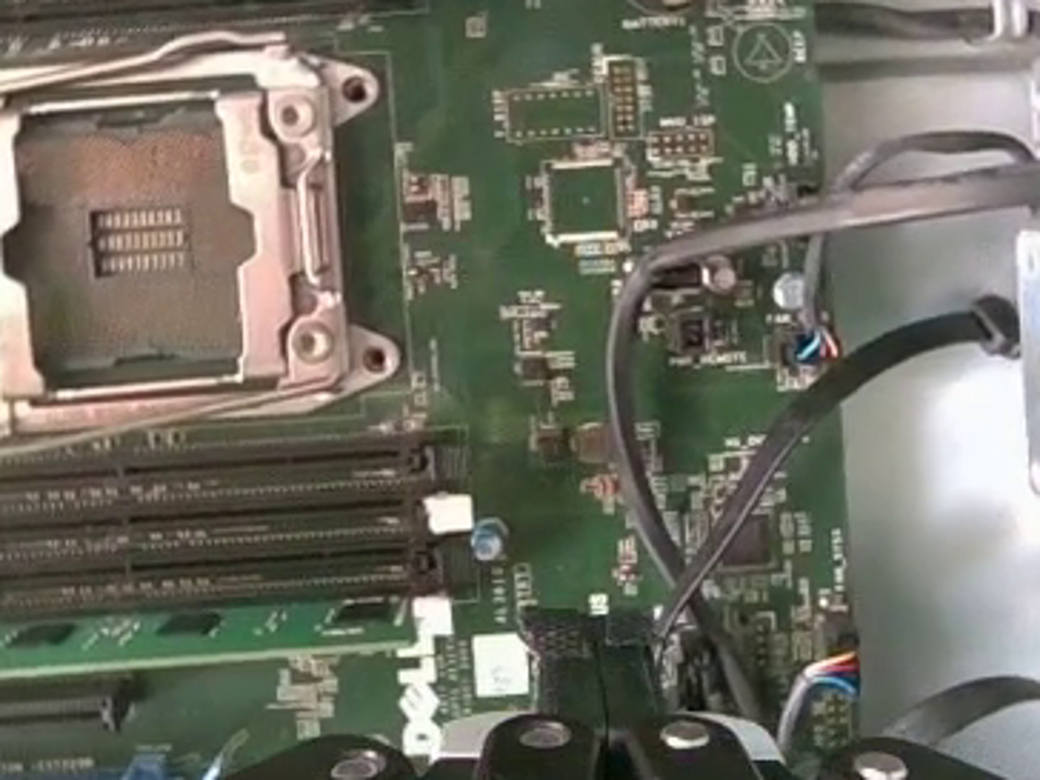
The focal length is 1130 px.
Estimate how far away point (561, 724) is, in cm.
10.2
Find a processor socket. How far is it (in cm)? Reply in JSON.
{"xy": [135, 207], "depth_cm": 23.3}
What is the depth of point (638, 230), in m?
0.237
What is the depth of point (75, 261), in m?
0.232
